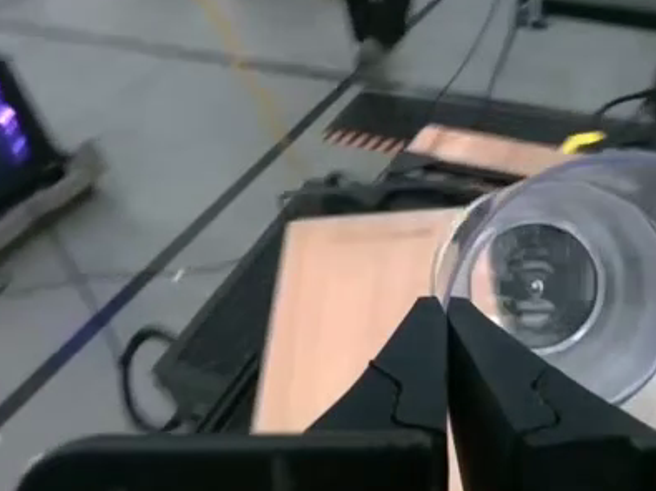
1. Depth check: which is nearer the camera, pixel [562, 58] or pixel [205, 77]?
A. pixel [205, 77]
B. pixel [562, 58]
B
2. I need to know: is pixel [616, 211] nearer the camera than pixel [120, 292] is?
A. Yes
B. No
A
3. Pixel [60, 334] further away than pixel [186, 175]?
A. Yes
B. No
B
4. Give me the depth of pixel [523, 78].
A. 2.47 metres
B. 4.27 metres
A
5. What's the 3D distance pixel [205, 77] to pixel [186, 175]?
A. 1.35 metres
B. 0.93 metres
C. 1.95 metres
B
